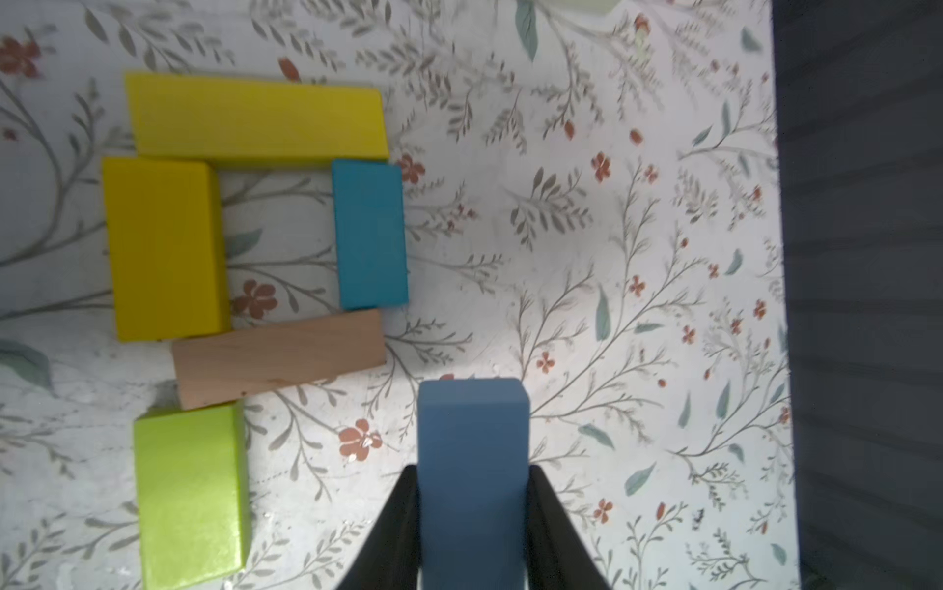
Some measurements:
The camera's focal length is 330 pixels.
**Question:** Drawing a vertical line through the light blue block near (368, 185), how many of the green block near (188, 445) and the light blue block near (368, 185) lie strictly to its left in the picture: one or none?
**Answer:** One.

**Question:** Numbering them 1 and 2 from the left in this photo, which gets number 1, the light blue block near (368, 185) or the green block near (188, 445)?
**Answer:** The green block.

